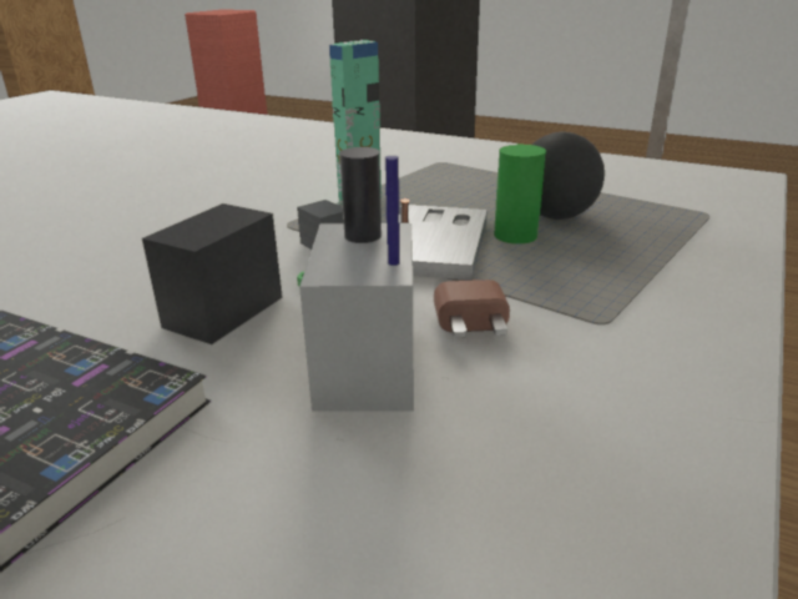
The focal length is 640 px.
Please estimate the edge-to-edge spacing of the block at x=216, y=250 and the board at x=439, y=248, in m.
0.064
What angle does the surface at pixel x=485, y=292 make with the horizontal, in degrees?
1
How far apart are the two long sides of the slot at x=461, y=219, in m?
0.013
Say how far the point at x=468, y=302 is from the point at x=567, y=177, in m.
0.169
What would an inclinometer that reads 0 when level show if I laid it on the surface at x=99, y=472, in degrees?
89
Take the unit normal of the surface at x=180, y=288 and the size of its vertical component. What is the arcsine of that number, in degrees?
0
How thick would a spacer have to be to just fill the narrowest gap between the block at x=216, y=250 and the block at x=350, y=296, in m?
0.049
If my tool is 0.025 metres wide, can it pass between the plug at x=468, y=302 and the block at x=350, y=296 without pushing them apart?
No.
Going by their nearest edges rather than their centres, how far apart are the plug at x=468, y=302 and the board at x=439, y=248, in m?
0.036
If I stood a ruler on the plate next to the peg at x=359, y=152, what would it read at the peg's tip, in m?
0.042
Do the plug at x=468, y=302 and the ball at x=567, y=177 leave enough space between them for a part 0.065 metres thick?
Yes.
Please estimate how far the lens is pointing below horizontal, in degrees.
28
